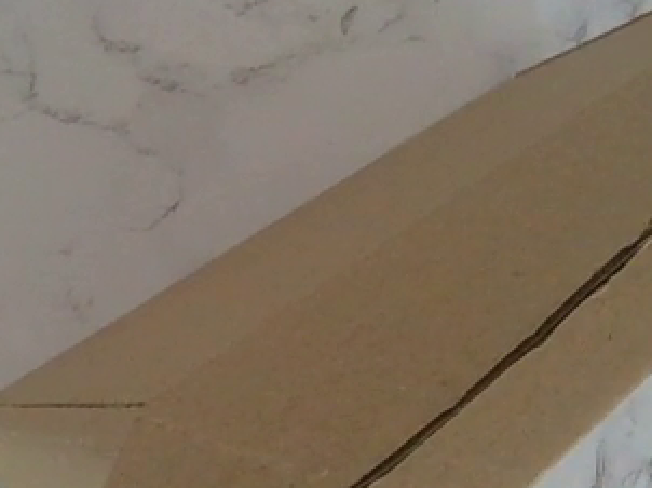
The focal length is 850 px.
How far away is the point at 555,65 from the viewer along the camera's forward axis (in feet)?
1.21

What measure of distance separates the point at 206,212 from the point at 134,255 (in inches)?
1.29

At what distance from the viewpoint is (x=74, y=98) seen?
0.965 ft

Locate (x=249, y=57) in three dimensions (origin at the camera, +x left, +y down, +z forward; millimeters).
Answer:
(30, -72, 334)

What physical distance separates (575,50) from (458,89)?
1.91 inches

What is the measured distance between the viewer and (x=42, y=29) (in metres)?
0.29

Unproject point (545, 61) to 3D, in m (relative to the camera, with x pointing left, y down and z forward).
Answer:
(-0.092, -0.077, 0.387)

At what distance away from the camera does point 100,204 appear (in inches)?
11.42

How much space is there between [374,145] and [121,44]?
4.31 inches

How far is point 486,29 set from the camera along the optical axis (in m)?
0.40

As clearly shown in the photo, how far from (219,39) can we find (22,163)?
9.3 centimetres

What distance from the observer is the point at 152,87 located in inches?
12.22

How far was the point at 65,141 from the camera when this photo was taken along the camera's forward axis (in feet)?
0.95

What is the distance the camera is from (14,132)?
28.0cm

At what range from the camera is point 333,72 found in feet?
1.16

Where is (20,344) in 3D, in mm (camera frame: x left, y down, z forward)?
(100, 32, 265)
